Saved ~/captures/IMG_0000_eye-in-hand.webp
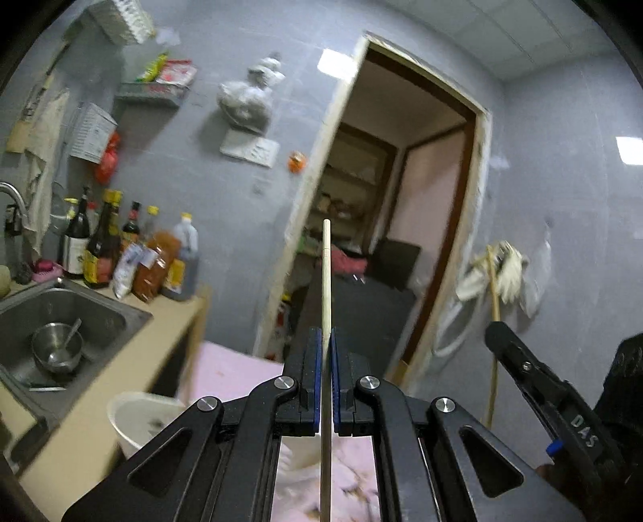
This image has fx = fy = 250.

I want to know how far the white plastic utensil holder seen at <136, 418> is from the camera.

5.6 inches

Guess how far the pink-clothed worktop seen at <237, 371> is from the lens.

16.8 inches

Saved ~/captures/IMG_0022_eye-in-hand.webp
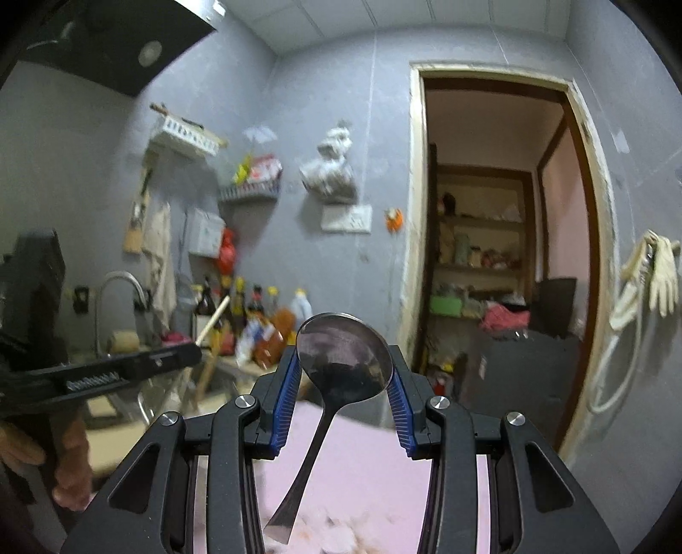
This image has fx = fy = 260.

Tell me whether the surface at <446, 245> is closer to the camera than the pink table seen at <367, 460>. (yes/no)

no

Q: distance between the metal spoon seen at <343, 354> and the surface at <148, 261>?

35.3 inches

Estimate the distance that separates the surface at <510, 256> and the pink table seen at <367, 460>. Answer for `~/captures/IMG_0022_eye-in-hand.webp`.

77.1 inches

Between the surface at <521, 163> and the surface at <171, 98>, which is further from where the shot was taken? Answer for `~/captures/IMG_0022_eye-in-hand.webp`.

the surface at <521, 163>

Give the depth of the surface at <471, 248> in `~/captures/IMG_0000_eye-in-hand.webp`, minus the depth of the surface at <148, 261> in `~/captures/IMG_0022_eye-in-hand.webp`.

9.5 inches

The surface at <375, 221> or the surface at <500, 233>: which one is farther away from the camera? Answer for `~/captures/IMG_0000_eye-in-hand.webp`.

the surface at <375, 221>

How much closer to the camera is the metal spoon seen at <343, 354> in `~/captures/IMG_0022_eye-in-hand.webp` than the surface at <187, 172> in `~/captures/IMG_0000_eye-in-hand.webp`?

21.7 inches

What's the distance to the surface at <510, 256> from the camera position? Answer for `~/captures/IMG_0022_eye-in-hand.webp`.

68.2 inches

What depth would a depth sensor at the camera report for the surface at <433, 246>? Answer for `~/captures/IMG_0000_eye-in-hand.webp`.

53.4 inches

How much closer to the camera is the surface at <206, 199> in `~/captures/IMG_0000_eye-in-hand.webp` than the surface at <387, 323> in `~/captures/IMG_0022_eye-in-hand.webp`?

4.3 inches

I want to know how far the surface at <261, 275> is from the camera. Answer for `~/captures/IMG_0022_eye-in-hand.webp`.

38.8 inches

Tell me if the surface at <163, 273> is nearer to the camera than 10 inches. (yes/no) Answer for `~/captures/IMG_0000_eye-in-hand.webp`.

no

